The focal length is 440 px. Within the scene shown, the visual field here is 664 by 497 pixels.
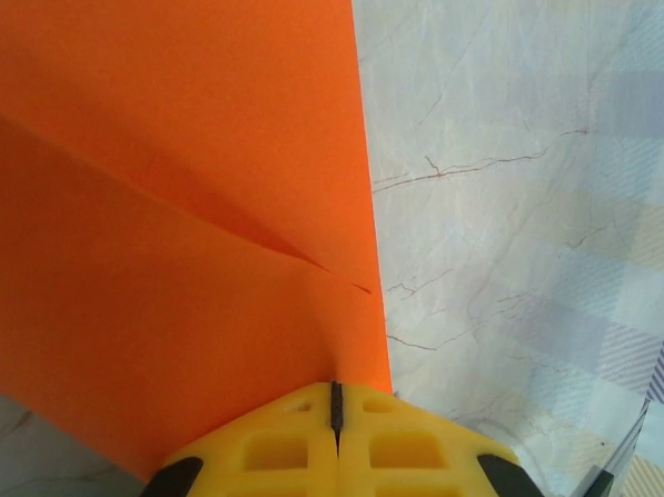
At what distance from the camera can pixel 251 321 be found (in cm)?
7.4

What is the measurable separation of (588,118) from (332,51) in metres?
0.133

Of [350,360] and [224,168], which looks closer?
[224,168]

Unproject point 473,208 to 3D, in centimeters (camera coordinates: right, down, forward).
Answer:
(3.9, -1.1, 11.9)

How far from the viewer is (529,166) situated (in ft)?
0.449

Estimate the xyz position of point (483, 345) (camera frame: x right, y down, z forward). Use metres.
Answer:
(0.051, 0.033, 0.148)

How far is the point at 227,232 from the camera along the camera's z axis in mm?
67

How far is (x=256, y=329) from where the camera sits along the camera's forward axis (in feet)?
0.246

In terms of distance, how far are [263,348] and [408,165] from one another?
4.9 cm

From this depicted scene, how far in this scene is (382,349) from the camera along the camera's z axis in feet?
0.337

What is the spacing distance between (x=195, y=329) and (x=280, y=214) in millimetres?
23

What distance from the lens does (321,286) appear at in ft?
0.274

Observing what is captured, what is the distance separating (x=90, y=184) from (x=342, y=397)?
0.183 ft

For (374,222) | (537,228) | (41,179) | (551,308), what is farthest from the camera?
(551,308)

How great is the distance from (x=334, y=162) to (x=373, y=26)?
0.025 meters

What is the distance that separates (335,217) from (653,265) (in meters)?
0.370

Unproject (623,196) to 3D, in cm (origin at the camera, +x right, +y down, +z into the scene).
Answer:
(15.3, -2.7, 22.6)

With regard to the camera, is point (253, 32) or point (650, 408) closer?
point (253, 32)

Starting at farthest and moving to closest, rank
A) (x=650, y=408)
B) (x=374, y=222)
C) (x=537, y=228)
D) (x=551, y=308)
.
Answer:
(x=650, y=408)
(x=551, y=308)
(x=537, y=228)
(x=374, y=222)

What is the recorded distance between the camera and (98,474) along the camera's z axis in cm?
6.3

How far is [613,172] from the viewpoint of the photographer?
20.2cm

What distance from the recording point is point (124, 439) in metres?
0.063
